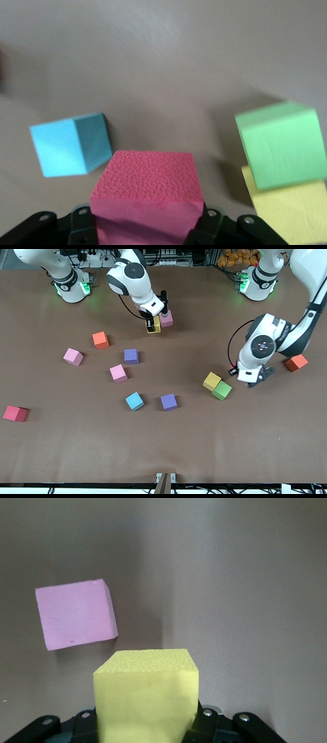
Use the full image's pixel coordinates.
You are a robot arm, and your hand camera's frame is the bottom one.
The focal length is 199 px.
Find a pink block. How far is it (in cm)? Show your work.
Position in the image: (75, 614)
Edge pixels: (71, 584), (82, 644)
Apparent size = sqrt((82 - 71)^2 + (644 - 584)^2) = 61 px
Physical size ≈ 5.9 cm
Distance from the camera = focal length * physical size / apparent size = 199 * 5.9 / 61 = 19.2 cm
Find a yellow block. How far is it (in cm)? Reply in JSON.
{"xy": [147, 694], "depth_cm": 11.0}
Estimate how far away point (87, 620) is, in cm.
19.1
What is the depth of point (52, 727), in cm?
10.2
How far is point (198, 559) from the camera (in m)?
0.25
